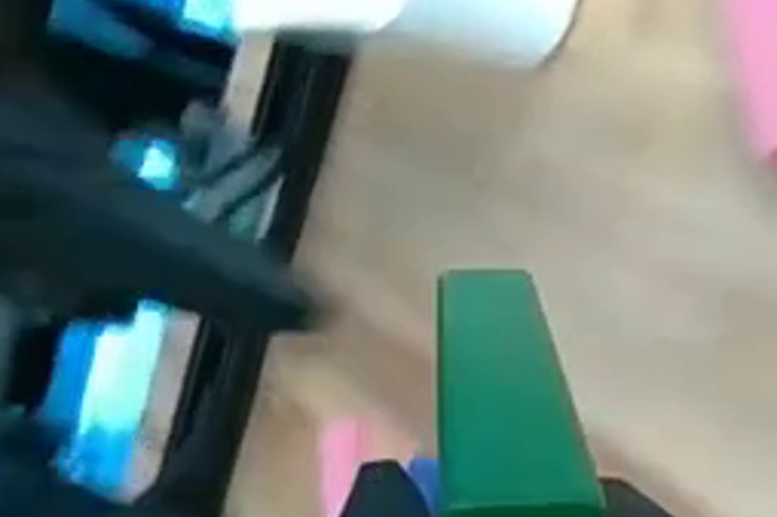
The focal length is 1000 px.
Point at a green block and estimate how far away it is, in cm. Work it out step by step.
Location: (515, 487)
Endpoints: (435, 498), (601, 498)
Size in the image = 601 - 435 = 166 px
Actual size ≈ 1.5 cm
Distance = focal length * actual size / size in the image = 1000 * 1.5 / 166 = 9.0 cm
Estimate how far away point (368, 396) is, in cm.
51.9
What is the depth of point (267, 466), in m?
0.604
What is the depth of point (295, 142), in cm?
59.2
